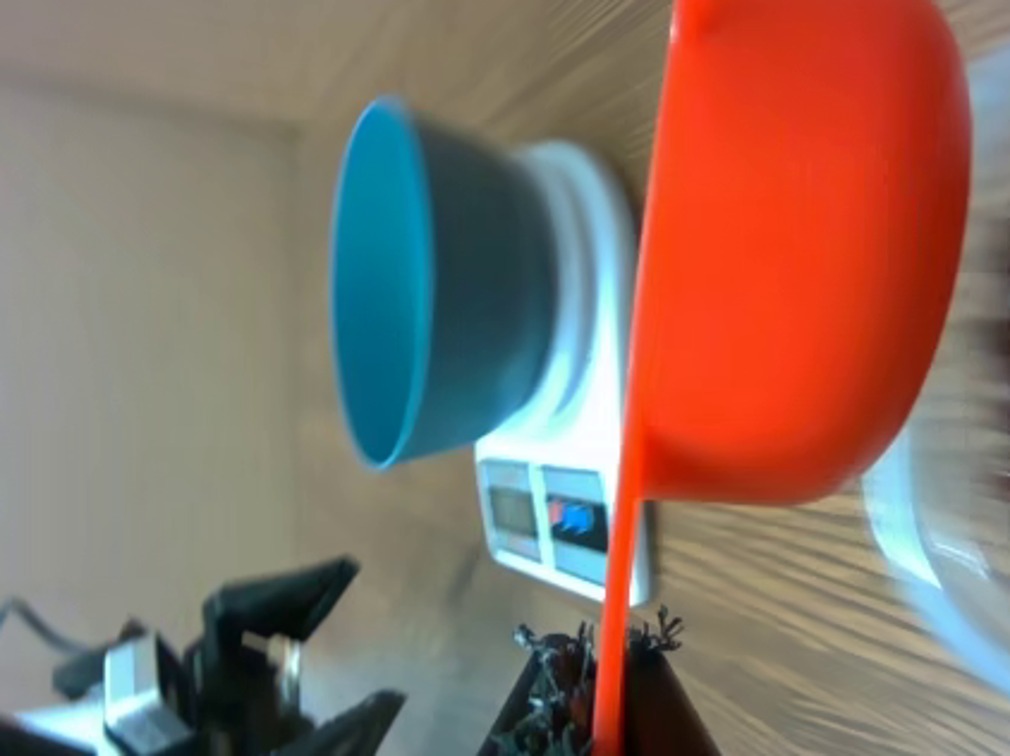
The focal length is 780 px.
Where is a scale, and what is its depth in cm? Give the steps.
Location: (546, 458)
Edges: (535, 576), (577, 148)
Size in the image = sqrt((577 - 535)^2 + (576 - 148)^2) = 430 px
Real size ≈ 21.9 cm
Distance = focal length * real size / size in the image = 780 * 21.9 / 430 = 39.7 cm
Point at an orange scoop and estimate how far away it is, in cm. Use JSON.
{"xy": [807, 190], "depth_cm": 8.1}
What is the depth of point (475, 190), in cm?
30.7
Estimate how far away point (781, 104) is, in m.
0.08
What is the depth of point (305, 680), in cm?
102.4
